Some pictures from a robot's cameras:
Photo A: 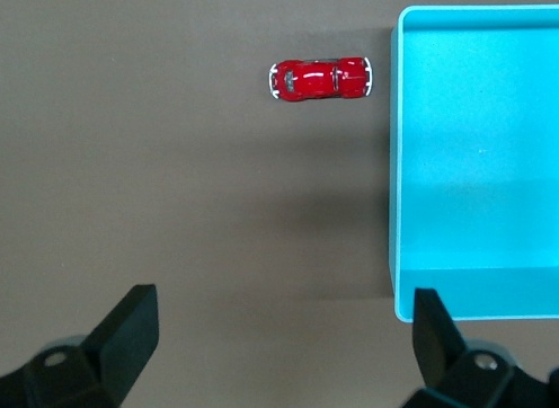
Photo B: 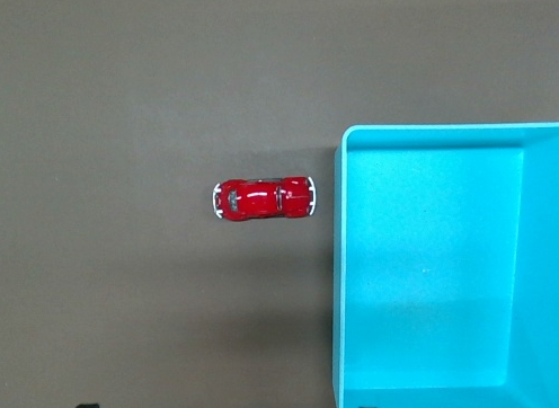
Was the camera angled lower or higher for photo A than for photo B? lower
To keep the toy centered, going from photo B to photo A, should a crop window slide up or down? up
